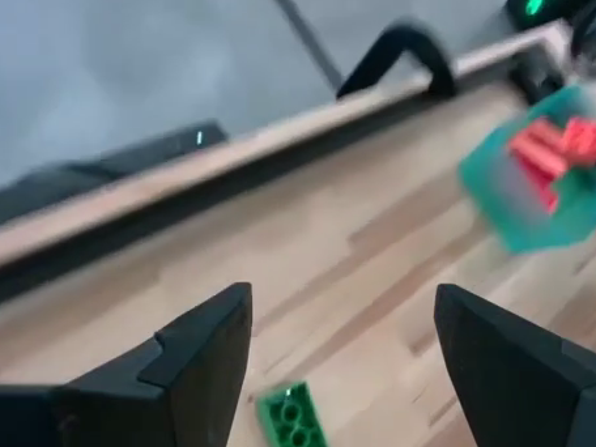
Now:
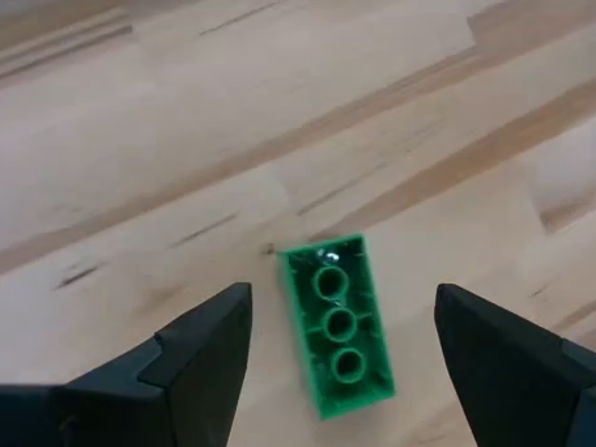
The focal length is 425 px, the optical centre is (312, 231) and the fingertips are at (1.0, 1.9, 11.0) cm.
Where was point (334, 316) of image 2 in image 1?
[295, 434]
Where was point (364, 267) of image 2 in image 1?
[308, 401]
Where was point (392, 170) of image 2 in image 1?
[317, 335]
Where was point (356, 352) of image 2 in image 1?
out of view
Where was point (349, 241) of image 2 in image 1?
[298, 385]
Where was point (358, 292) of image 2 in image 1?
[307, 416]
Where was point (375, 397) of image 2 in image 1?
out of view
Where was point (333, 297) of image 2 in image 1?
[294, 421]
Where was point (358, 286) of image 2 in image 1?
[307, 413]
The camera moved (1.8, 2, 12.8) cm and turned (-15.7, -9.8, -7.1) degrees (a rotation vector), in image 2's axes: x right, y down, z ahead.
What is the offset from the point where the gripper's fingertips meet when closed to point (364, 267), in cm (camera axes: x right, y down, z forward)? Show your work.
In image 1: (308, 401)
Lens distortion: small, but the shift is too small to rely on once the turn is undone
Depth: about 16.4 cm
Right of the camera = (x - centre x) * depth / focal length = (364 - 312) * 16.4 / 425 = 2.0 cm
Down from the camera = (y - centre y) * depth / focal length = (267 - 231) * 16.4 / 425 = 1.4 cm
From the fingertips = (right, down, depth) - fingertips = (2.0, 1.4, 16.4) - (1.0, 1.9, 11.0) = (1.0, -0.5, 5.4) cm
Between the fingers? no
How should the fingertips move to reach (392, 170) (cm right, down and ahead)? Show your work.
In image 1: (317, 335)
Lens distortion: small
Corrected for the turn = (317, 335) rotated by (15.7, 9.8, 7.1) degrees = (384, 222)
Shift in y = 222 - 170 = 52 px
Pixels from centre = 222 - 231 = -9 px
Depth = (focal length * move down - pixels from centre * move ahead) / shift = (425 * 2 - (-9) * 12.8) / 52 = (850 - (-115.2)) / 52 = 965.2 / 52 = 18.6 cm
Right of the camera = (x - centre x) * depth / focal length = (392 - 312) * 18.6 / 425 = 3.5 cm
Down from the camera = (y - centre y) * depth / focal length = (170 - 231) * 18.6 / 425 = -2.7 cm
From the fingertips = (right, down, depth) - fingertips = (3.5, -2.7, 18.6) - (1.0, 1.9, 11.0) = (2.5, -4.6, 7.6) cm
Between the fingers? no
